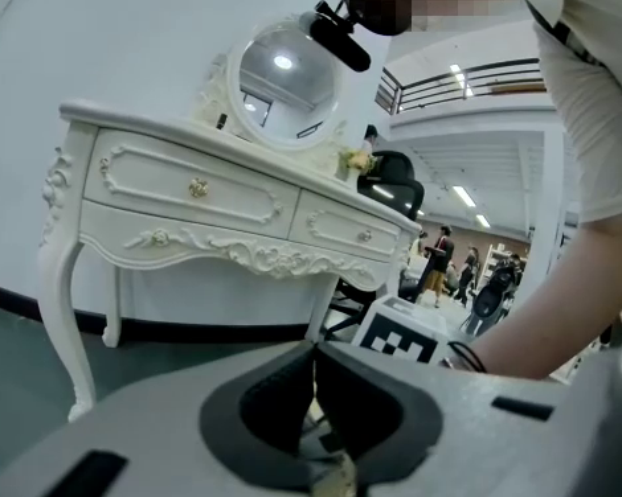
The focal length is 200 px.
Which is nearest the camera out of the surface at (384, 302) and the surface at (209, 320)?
surface at (384, 302)
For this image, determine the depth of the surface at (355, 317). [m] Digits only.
1.28
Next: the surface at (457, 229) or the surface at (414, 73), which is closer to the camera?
surface at (414, 73)
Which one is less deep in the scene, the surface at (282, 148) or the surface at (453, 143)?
surface at (282, 148)
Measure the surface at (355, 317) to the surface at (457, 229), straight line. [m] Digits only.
5.91
